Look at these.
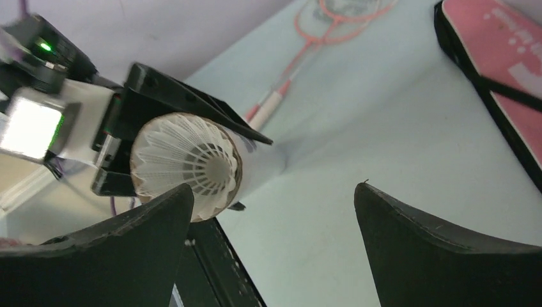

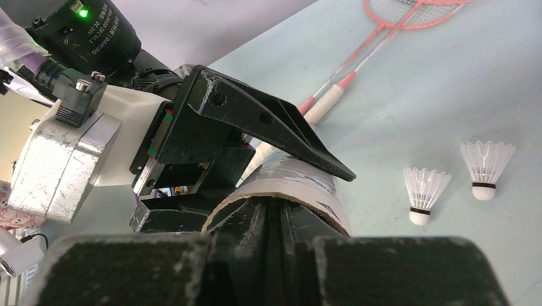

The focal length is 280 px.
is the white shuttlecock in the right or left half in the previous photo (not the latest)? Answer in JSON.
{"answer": "left"}

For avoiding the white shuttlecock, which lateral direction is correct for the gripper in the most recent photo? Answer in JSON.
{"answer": "left"}

